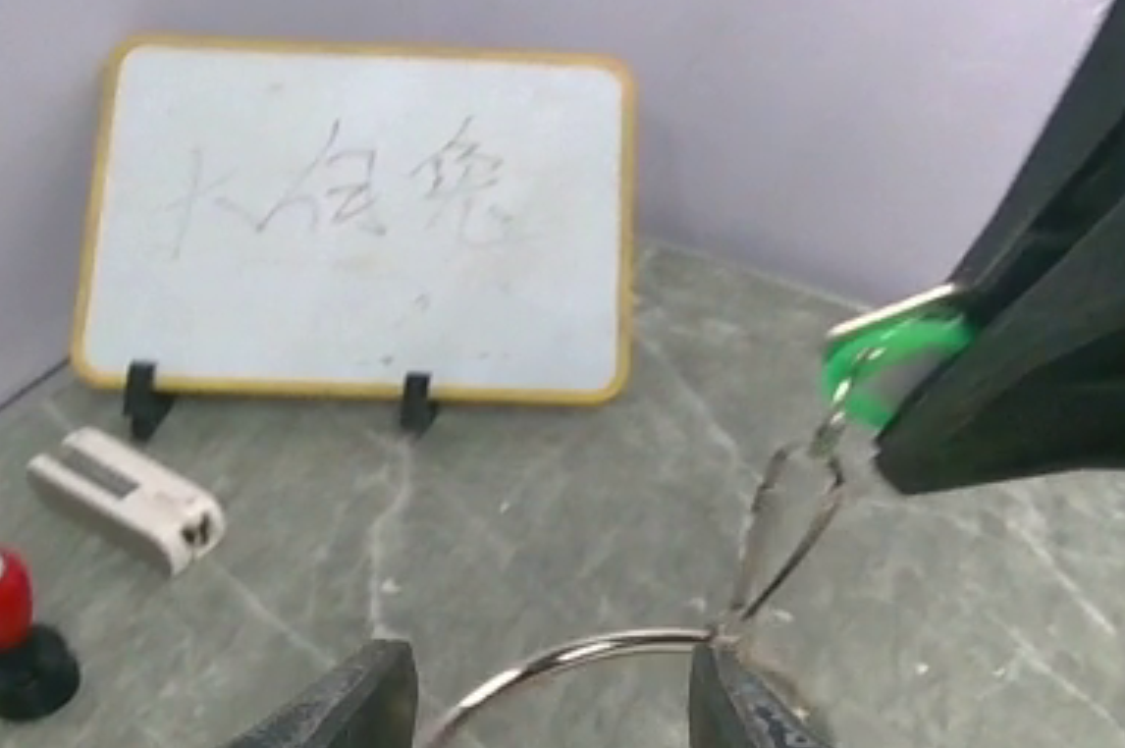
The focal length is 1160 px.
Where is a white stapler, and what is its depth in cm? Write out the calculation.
Position in the image: (104, 484)
Edges: (105, 533), (149, 456)
Size in the image = sqrt((149 - 105)**2 + (533 - 456)**2) = 89 px
True size ~ 4.4 cm
Depth = focal length * true size / size in the image = 1160 * 4.4 / 89 = 57.3 cm
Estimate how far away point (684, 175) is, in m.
0.800
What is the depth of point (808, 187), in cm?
76.0
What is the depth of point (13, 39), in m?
0.585
